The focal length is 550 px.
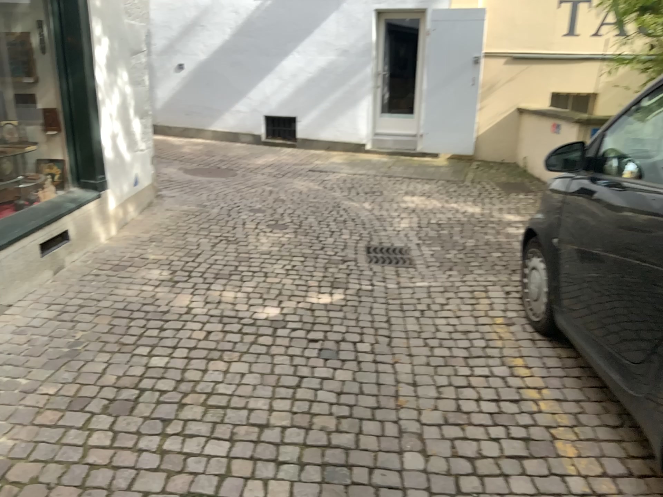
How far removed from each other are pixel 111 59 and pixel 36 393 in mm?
3080

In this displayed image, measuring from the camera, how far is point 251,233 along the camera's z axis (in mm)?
4852

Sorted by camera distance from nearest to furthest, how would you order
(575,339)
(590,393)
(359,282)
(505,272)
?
(590,393)
(575,339)
(359,282)
(505,272)

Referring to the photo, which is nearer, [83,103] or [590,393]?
[590,393]

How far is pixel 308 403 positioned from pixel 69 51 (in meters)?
3.37

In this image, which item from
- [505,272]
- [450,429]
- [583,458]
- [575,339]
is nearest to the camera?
[583,458]

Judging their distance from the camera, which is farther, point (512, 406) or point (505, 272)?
point (505, 272)

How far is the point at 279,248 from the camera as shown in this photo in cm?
450

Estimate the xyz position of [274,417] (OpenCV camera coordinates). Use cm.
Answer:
(-22, 71, 235)

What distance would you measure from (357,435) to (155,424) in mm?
821

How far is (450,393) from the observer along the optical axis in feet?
8.43

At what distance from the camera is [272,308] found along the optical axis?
339cm

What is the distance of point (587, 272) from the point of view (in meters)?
2.45

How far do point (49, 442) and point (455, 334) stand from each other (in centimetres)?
209

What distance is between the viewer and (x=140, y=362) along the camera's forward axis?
269 cm

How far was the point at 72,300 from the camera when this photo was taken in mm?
3314

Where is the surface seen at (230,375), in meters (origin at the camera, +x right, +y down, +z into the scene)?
(-0.45, 0.60, 2.64)

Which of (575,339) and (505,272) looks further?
(505,272)

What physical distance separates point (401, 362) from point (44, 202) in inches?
109

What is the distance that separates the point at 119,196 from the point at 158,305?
6.19 feet

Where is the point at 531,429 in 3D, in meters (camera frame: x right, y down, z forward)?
(0.85, 0.75, 2.30)

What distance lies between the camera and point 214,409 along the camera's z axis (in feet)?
7.79

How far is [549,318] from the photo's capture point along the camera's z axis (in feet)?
10.3
